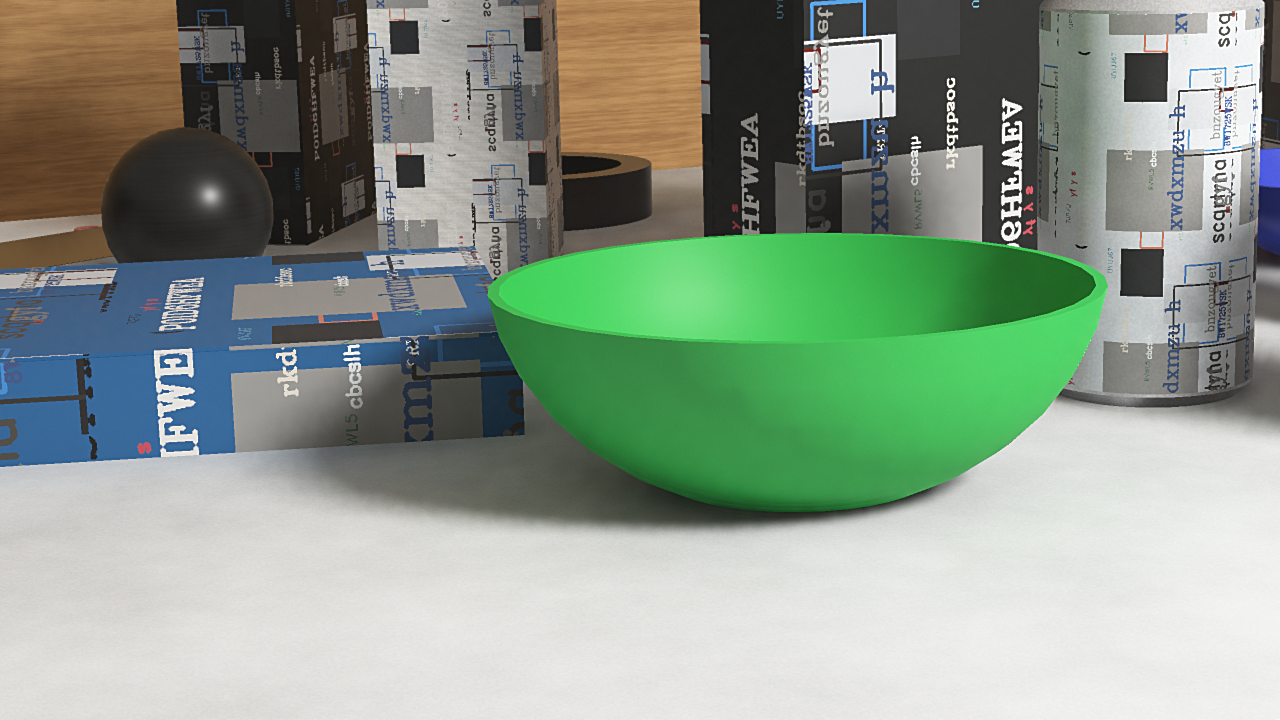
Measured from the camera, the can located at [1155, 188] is 67.3 cm away.
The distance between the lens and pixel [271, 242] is 103.6 cm.
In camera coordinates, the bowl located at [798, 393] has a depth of 53.9 cm.
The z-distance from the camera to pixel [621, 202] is 106.8 cm.
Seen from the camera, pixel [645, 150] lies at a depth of 148.7 cm.
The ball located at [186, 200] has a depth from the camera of 87.6 cm.
